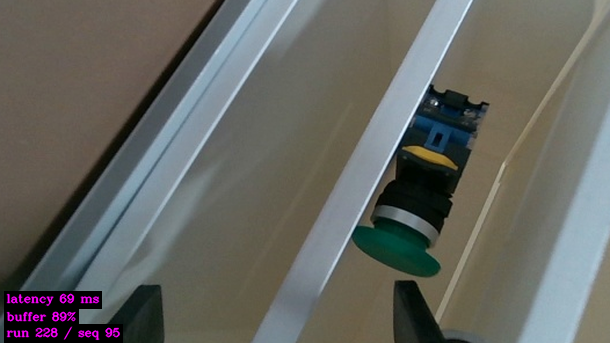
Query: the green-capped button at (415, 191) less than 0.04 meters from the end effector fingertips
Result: no
